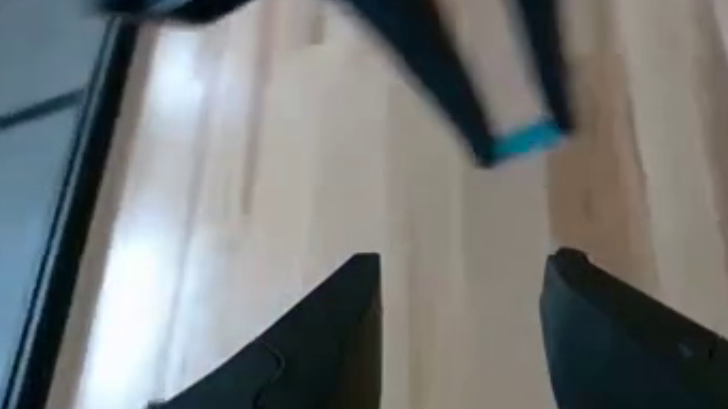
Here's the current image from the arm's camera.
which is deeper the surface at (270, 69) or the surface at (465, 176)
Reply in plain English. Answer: Of the surface at (270, 69) and the surface at (465, 176), the more remote from the camera is the surface at (270, 69).
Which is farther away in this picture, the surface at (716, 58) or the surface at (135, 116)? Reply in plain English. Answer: Between the surface at (135, 116) and the surface at (716, 58), the one that lies farther from the camera is the surface at (135, 116).
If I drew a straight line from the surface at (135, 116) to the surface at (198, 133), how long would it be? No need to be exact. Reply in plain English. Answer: The segment joining the surface at (135, 116) and the surface at (198, 133) has a length of 3 inches.
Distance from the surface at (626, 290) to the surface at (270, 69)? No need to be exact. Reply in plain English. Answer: Measured in 3D, the distance from the surface at (270, 69) to the surface at (626, 290) is 15 inches.
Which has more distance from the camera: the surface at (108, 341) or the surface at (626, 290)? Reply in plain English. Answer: Measured from the camera, the farther of the surface at (626, 290) and the surface at (108, 341) is the surface at (108, 341).
